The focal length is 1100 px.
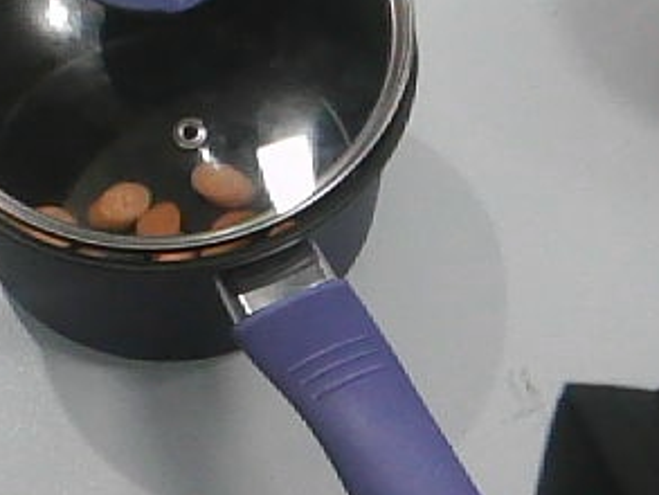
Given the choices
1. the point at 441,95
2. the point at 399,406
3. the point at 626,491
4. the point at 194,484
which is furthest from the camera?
the point at 441,95

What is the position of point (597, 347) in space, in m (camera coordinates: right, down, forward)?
(0.096, 0.036, 0.417)

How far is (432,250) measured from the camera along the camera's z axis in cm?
43.2

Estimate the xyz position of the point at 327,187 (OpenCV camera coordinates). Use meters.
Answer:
(-0.001, -0.018, 0.337)

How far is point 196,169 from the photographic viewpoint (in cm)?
35.0

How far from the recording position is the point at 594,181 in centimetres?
45.2

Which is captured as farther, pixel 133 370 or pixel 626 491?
pixel 133 370

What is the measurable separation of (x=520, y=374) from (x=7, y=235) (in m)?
0.191

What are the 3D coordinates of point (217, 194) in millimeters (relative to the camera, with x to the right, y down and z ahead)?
(-35, -17, 344)

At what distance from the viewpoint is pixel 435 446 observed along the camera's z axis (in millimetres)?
291

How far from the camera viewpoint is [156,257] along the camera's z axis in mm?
325

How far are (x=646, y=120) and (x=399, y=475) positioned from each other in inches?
9.47

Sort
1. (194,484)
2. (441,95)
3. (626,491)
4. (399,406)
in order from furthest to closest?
(441,95) → (194,484) → (399,406) → (626,491)

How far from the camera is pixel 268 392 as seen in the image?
40.0 cm

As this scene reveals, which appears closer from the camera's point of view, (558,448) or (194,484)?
(558,448)

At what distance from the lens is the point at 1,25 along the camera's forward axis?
0.360 meters

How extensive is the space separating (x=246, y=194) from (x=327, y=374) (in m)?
0.069

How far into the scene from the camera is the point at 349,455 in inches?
11.37

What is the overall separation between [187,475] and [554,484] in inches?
11.46

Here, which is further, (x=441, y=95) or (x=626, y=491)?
(x=441, y=95)

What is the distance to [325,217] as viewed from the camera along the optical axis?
33.3 cm

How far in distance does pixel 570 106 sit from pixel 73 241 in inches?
9.18
